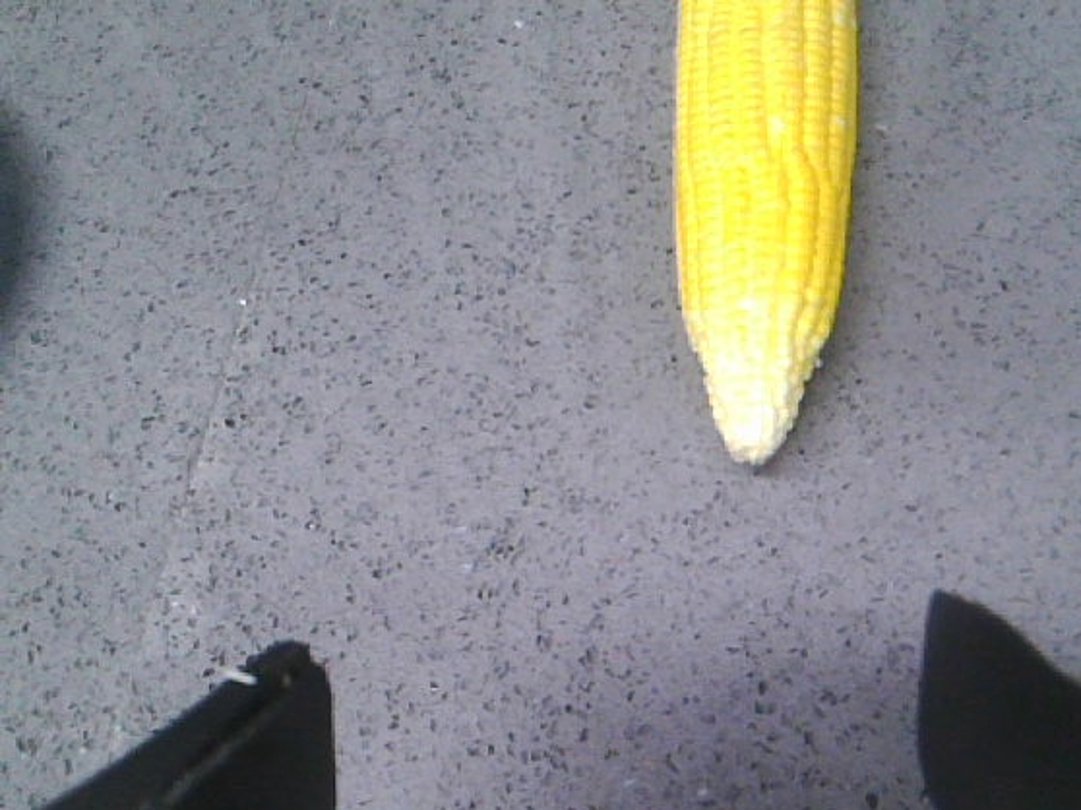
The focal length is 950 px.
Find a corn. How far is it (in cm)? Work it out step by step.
Location: (764, 66)
Edge pixels: (677, 229), (845, 233)
Span in the image = sqrt((845 - 677)**2 + (233 - 229)**2) = 168 px
Real span ~ 4.3 cm
Distance = focal length * real span / span in the image = 950 * 4.3 / 168 = 24.3 cm
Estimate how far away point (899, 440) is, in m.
0.252
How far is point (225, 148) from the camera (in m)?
0.300
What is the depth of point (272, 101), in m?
0.309
